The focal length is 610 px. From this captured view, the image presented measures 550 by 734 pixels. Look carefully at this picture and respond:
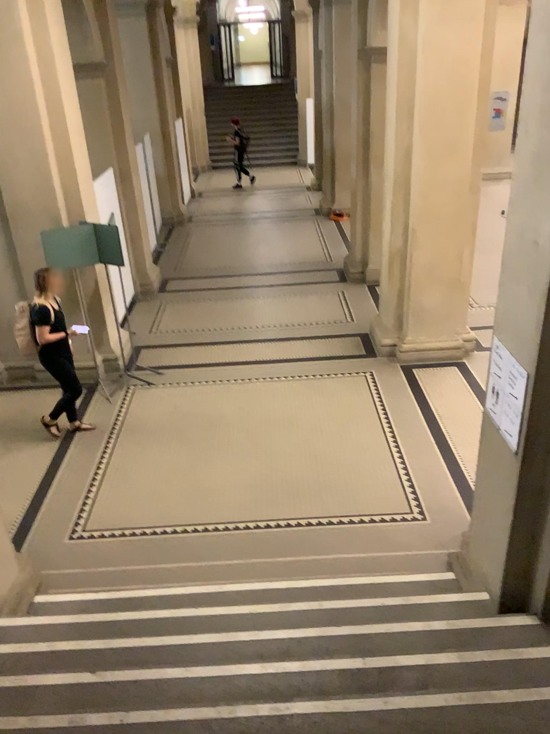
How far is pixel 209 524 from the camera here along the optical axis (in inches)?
185

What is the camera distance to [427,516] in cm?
461

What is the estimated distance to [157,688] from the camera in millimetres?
2719

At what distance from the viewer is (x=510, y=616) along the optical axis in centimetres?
325

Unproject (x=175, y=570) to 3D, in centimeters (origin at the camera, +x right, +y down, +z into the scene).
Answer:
(-68, 145, 418)

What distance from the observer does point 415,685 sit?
8.71 feet

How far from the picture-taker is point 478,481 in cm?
336

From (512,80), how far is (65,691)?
132 inches

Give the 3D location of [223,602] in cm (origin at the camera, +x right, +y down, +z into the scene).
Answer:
(-30, 144, 360)

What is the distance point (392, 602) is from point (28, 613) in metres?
2.13

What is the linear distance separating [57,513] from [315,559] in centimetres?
213

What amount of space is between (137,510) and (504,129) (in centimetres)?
376

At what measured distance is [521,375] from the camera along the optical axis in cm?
294

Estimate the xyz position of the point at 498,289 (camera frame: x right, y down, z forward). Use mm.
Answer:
(1133, -350, 3074)

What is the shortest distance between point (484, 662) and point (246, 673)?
3.60ft

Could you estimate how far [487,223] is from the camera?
303 centimetres

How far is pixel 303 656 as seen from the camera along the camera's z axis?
291cm
